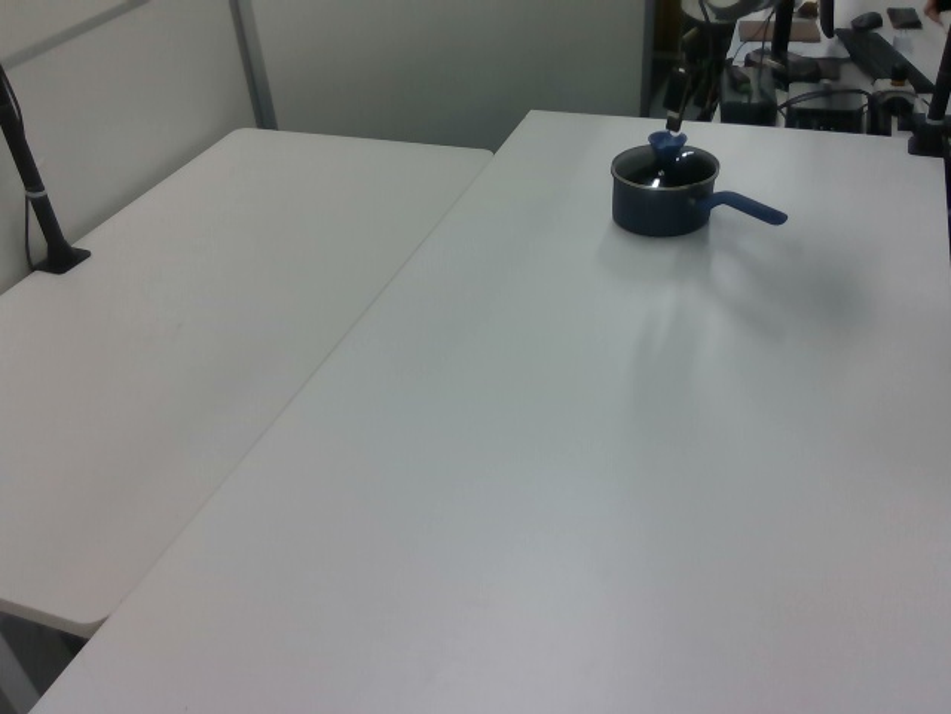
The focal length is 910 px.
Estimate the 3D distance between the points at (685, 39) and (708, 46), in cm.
3.4
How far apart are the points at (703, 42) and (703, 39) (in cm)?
0.4
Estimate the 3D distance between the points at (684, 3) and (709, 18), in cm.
4.5
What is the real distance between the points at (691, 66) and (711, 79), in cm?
8.5
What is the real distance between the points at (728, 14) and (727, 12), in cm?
0.3
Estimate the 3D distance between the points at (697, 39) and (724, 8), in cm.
16.4
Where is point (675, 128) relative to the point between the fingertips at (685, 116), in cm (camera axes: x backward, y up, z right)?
4.0, -2.9, -2.5
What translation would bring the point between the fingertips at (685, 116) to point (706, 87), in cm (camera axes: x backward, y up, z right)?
0.1, 4.6, 3.2
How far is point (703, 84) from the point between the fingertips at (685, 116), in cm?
5.8
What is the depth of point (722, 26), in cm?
127.4
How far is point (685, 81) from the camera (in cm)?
129.0
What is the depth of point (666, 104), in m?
1.326
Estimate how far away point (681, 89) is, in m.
1.301
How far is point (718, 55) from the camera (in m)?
1.293
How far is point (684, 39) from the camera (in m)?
1.294
